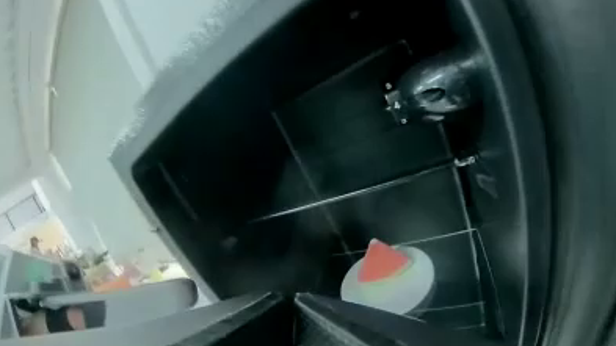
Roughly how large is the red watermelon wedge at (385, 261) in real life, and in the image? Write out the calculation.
Real span ≈ 6.0 cm
Edge pixels: (376, 281), (393, 247)
Span in the image = sqrt((393 - 376)^2 + (281 - 247)^2) = 38 px
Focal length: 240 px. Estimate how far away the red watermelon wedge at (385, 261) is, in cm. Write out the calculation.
Distance from the camera = focal length * real span / span in the image = 240 * 6.0 / 38 = 37.9 cm
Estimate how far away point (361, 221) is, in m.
0.51
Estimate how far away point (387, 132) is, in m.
0.40
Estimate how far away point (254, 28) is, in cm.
13.5
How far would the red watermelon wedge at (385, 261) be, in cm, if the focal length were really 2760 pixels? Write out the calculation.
Distance from the camera = focal length * real span / span in the image = 2760 * 6.0 / 38 = 435.8 cm
